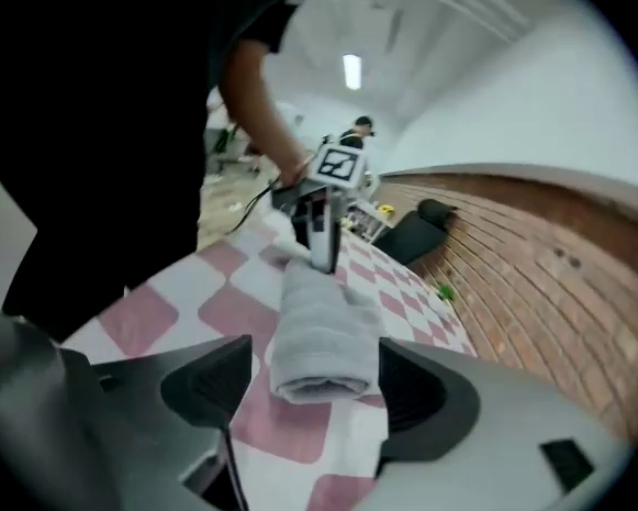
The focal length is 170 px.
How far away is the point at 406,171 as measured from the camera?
6.652ft

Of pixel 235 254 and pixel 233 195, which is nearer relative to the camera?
pixel 235 254

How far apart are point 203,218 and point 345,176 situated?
169.8 cm

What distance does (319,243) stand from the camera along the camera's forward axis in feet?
0.742

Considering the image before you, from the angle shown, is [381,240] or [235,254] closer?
[235,254]

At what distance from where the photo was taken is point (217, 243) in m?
0.238

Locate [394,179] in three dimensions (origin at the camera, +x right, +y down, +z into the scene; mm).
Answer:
(1411, -1409, 2782)

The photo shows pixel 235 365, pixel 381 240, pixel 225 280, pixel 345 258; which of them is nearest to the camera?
pixel 235 365

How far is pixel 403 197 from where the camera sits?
1.949m

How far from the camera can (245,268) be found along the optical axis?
0.230 meters

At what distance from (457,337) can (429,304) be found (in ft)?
0.498

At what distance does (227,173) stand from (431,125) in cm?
343.6

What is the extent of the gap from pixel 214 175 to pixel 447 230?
320.4 cm

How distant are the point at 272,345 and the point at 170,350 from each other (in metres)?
0.101

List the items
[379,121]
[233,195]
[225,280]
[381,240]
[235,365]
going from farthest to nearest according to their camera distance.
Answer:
[379,121]
[233,195]
[381,240]
[225,280]
[235,365]

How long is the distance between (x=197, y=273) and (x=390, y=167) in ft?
11.834

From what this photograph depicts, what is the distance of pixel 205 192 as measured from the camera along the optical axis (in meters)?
1.798

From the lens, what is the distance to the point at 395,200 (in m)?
2.182

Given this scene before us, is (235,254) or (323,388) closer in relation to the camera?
(323,388)

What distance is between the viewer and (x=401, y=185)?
2274mm

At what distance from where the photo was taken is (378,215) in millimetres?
1715

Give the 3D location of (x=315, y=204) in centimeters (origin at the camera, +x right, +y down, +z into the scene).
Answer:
(-0.5, -7.2, 23.0)

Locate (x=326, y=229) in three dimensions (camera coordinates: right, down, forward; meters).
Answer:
(0.010, -0.036, 0.221)
